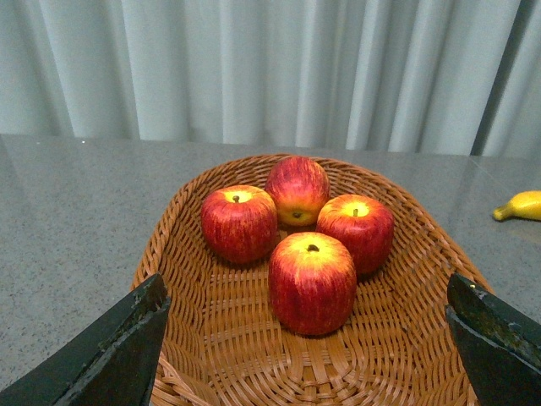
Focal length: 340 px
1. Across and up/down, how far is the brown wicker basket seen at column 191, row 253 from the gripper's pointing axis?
8.0 centimetres to the left; 11.7 centimetres down
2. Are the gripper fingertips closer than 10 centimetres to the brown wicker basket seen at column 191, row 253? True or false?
False
